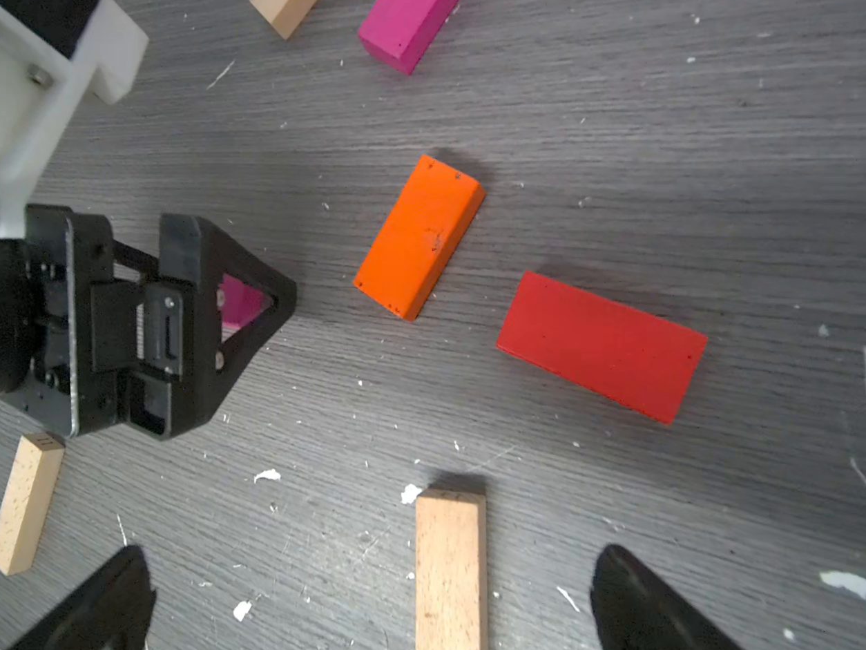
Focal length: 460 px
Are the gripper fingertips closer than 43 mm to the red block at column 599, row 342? nope
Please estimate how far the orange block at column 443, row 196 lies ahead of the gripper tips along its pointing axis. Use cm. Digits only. 12.5
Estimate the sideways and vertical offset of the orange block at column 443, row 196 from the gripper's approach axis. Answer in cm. right: 2.4, then up: 3.9
